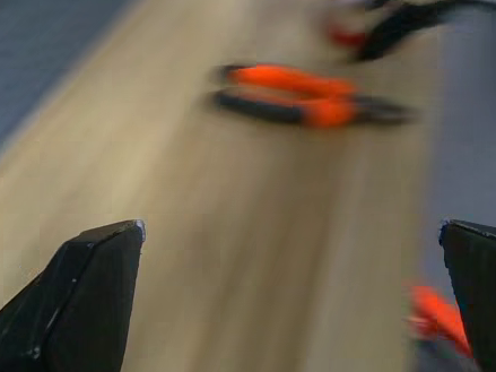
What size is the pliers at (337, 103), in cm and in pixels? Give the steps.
Actual size ~ 13.7 cm
Edge pixels: (231, 86), (415, 116)
Size in the image = sqrt((415 - 231)**2 + (116 - 86)**2) = 186 px
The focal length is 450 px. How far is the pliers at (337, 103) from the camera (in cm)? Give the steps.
Depth = focal length * actual size / size in the image = 450 * 13.7 / 186 = 33.1 cm
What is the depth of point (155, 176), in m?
0.28
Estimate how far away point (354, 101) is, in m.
0.32
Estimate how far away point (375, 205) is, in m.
0.27
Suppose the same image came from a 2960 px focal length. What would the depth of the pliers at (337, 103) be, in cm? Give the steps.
Depth = focal length * actual size / size in the image = 2960 * 13.7 / 186 = 218.0 cm
